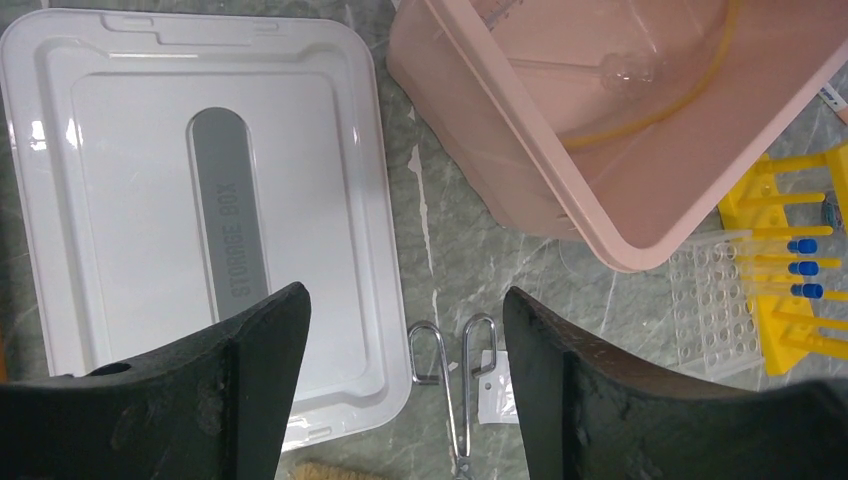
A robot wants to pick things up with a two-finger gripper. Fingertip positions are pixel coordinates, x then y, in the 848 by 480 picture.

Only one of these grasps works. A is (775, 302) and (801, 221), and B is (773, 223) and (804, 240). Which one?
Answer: A

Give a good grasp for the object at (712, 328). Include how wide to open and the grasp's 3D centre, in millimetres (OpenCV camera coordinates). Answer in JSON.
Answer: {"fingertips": [[768, 222], [783, 311]], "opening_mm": 85, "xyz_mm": [323, 23, 389]}

